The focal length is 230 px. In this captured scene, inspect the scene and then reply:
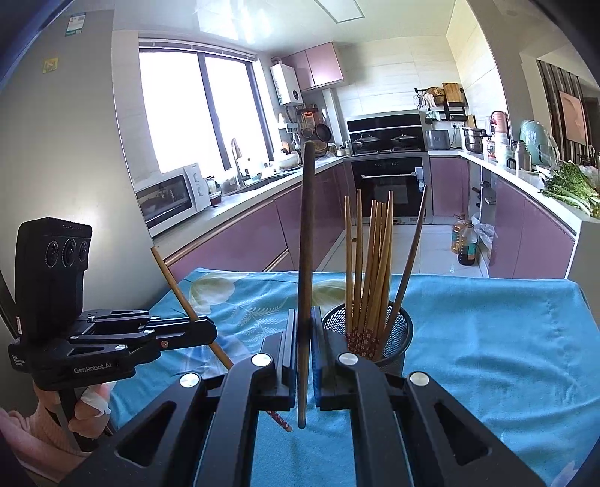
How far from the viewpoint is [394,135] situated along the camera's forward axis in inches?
82.42

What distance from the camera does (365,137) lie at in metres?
2.255

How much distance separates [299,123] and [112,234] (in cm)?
256.3

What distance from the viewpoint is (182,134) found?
132.6cm

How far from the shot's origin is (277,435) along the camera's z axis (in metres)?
0.199

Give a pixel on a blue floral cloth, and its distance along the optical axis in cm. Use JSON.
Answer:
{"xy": [487, 337], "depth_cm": 22.1}

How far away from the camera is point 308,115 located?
8.016 ft

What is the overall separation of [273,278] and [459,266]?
5.367ft

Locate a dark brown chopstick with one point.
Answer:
(308, 244)

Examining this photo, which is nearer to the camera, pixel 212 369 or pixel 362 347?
pixel 362 347

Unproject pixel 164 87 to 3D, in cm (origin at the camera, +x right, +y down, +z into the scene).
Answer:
(-99.0, -125.2, 108.7)

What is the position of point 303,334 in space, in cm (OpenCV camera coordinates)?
(0.1, 3.5, 10.3)

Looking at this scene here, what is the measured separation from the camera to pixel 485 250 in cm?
126.1

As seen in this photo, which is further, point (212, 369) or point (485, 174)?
point (485, 174)

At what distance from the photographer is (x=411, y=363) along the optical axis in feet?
0.775

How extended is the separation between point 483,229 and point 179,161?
221.1 cm

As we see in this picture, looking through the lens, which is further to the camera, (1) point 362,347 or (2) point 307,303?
(1) point 362,347

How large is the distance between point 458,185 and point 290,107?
2.033 meters

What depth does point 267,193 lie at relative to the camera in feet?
3.881

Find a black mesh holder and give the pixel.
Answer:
(393, 338)
